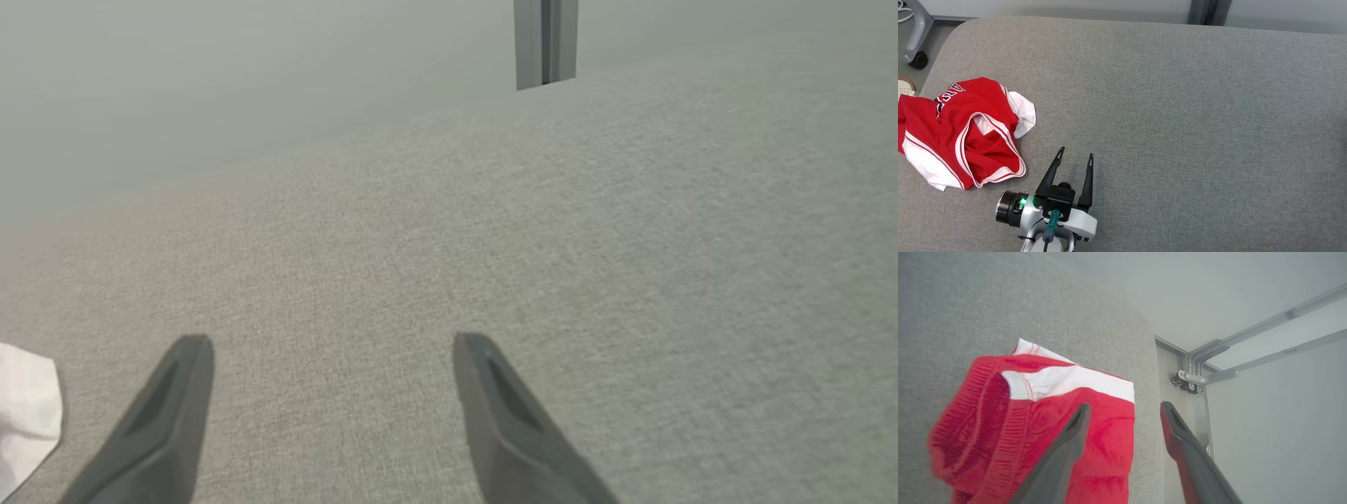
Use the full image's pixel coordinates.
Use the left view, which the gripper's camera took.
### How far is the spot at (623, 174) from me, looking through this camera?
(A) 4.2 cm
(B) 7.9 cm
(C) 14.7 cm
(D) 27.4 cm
D

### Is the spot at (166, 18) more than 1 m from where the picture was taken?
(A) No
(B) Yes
A

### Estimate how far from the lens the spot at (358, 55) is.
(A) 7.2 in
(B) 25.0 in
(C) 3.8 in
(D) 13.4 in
B

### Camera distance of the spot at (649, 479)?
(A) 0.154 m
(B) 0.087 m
A

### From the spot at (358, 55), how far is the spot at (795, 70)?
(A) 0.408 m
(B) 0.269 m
A

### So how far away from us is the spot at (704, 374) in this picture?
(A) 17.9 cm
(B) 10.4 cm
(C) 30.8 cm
A

